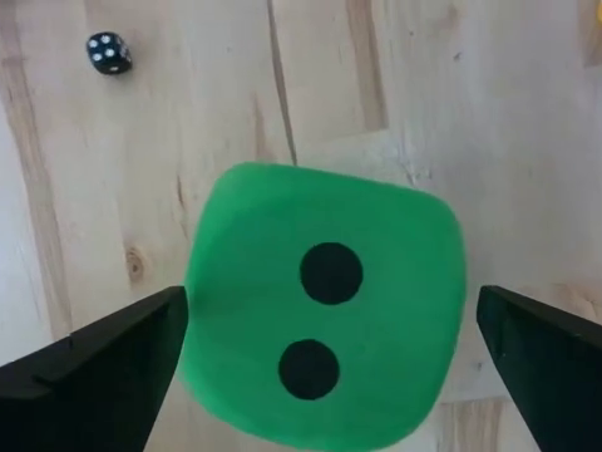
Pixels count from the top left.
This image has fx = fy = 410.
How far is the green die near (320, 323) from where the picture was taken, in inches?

roughly 4.2 in

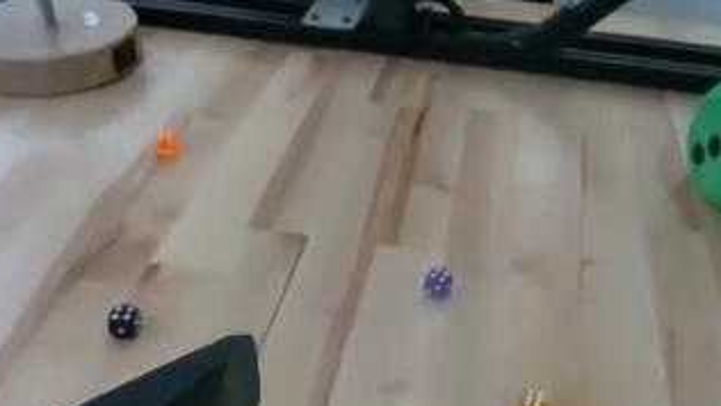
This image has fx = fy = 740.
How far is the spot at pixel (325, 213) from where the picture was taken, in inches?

roughly 20.1 in

